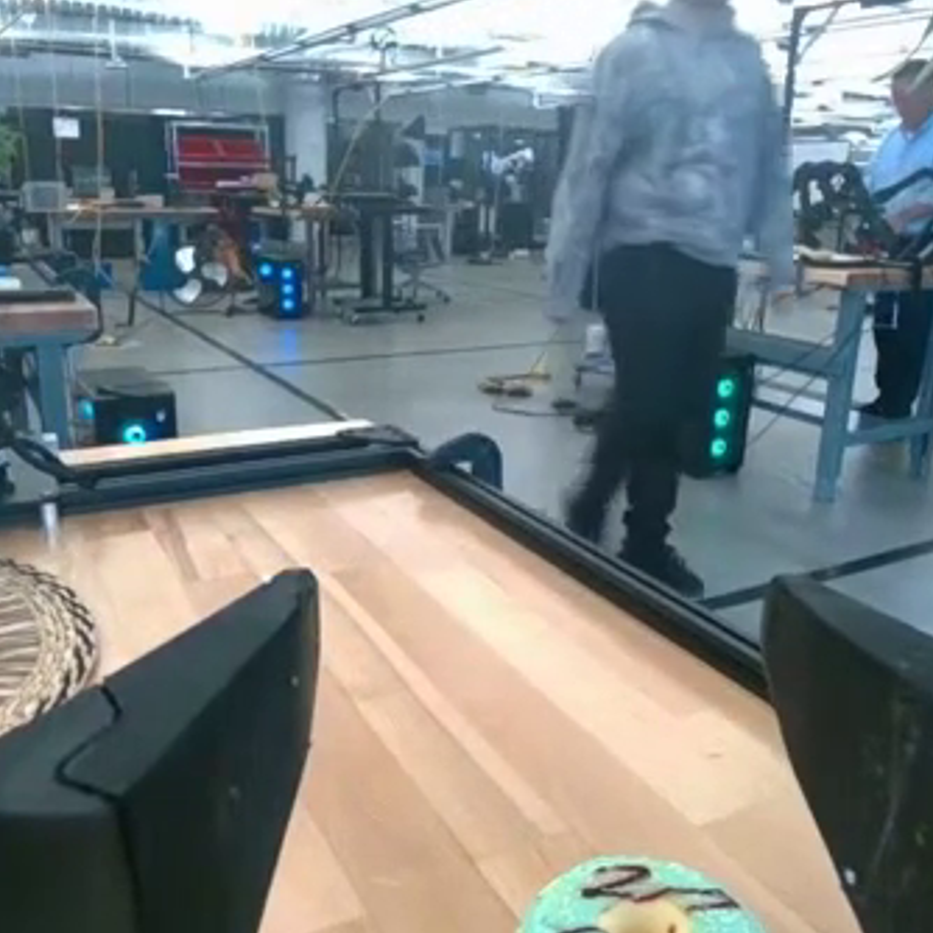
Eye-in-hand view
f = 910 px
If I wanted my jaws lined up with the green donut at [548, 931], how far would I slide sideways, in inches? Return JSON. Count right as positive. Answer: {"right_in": 0.8}
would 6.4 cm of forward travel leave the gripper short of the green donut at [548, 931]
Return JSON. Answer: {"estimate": true}
